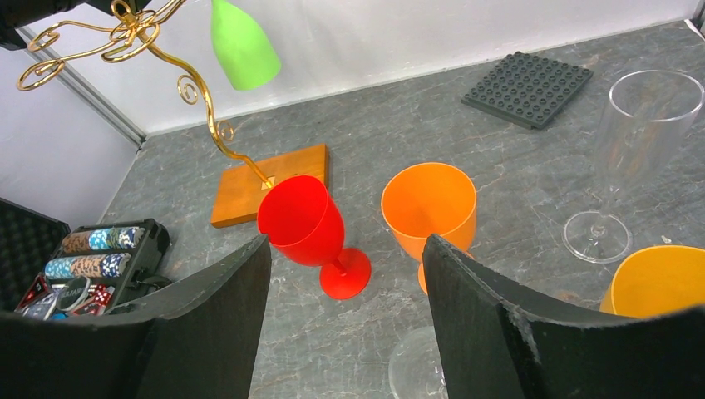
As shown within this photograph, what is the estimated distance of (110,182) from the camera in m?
0.878

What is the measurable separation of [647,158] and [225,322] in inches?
12.67

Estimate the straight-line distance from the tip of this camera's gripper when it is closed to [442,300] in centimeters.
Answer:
4.8

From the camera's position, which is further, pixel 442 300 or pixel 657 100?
pixel 657 100

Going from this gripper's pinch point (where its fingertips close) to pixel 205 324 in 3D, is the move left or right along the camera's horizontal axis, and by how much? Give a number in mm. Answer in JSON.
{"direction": "left", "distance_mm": 31}

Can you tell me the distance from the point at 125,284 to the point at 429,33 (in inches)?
26.01

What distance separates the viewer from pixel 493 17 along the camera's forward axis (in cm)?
60.8

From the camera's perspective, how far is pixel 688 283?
9.50 inches

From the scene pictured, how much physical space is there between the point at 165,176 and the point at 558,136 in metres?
0.751

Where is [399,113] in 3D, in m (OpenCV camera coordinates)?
(0.087, -0.156, 0.642)

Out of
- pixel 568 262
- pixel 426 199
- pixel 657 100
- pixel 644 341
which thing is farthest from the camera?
pixel 568 262

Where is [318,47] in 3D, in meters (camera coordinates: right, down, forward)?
(-0.062, -0.296, 0.693)

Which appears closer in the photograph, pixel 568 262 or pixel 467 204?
pixel 467 204

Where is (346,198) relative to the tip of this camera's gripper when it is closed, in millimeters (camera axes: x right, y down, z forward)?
(-6, -21, 421)

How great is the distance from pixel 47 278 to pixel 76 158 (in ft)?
1.052

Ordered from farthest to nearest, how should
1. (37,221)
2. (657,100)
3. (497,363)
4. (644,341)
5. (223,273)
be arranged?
(37,221) → (657,100) → (223,273) → (497,363) → (644,341)

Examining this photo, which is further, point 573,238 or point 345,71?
point 345,71

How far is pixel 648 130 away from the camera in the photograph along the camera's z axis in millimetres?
250

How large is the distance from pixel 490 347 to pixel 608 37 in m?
0.705

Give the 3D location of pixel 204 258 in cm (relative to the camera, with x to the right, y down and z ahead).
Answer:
(-24.5, 9.7, 59.9)

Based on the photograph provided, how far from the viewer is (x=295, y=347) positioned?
0.458 meters

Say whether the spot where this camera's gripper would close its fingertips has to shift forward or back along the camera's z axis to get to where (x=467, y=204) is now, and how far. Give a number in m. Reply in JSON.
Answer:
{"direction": "forward", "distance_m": 0.187}

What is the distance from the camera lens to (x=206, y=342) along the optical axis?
0.082 metres

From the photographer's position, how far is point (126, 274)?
22.06 inches

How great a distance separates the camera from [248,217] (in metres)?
0.602

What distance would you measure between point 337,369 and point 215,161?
1.650 feet

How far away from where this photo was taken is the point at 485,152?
0.532m
